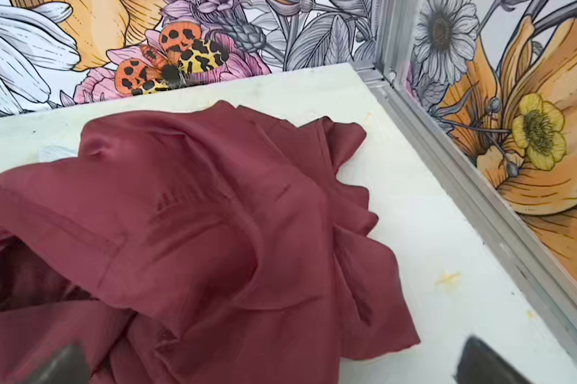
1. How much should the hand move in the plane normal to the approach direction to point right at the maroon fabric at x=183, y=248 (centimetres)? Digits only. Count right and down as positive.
[-4.3, 4.3]
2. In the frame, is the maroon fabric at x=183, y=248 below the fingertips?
Nope
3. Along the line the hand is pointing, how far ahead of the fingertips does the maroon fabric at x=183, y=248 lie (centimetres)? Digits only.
8.8
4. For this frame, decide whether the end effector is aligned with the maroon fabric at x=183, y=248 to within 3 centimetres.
Nope
